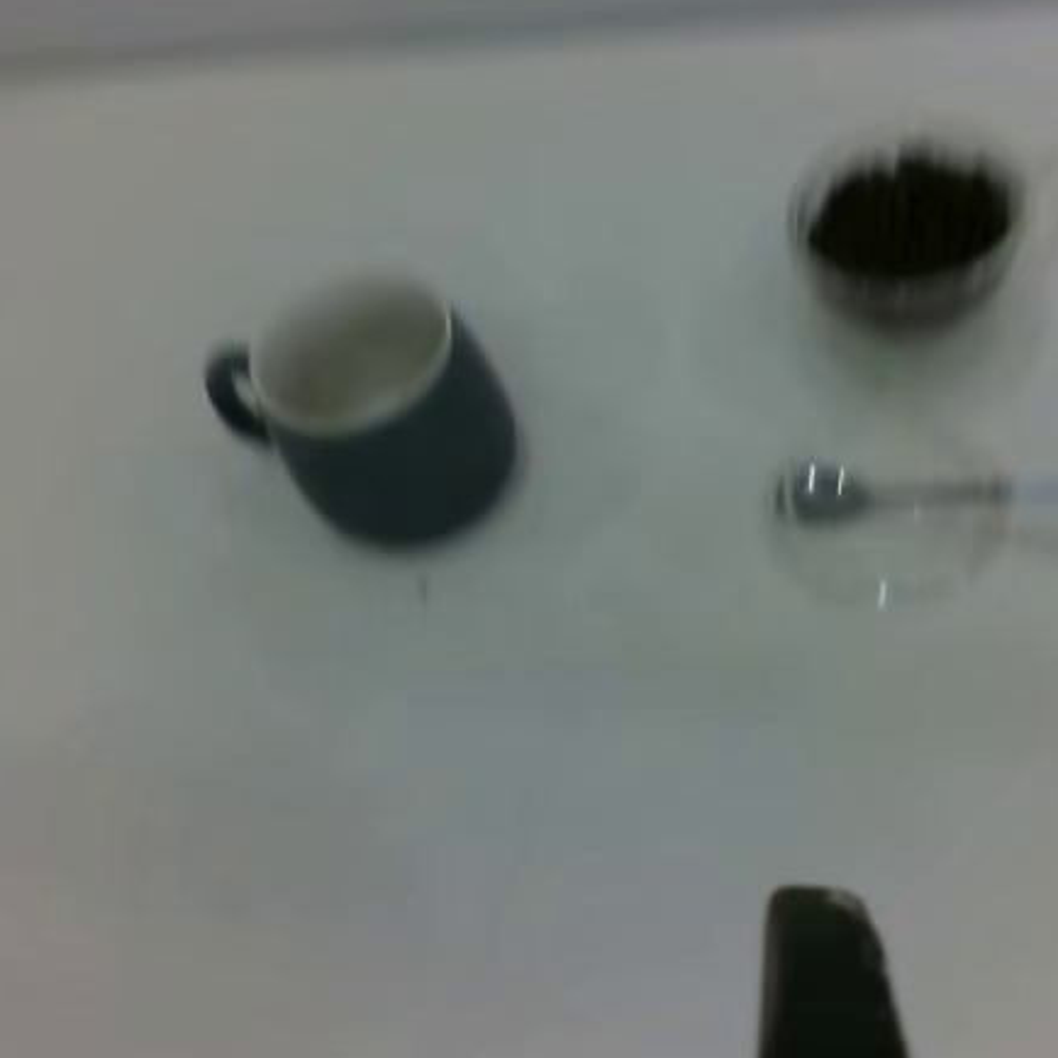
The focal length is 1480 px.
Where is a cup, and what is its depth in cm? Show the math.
Location: (376, 396)
Edge pixels: (307, 303), (435, 539)
Span in the image = √((435 - 307)² + (539 - 303)²) = 268 px
Real span ≈ 10.4 cm
Distance from the camera = focal length × real span / span in the image = 1480 × 10.4 / 268 = 57.4 cm
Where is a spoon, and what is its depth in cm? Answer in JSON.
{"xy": [820, 493], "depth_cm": 57.4}
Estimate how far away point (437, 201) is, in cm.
71.6
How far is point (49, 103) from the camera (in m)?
0.831
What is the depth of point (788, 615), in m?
0.553
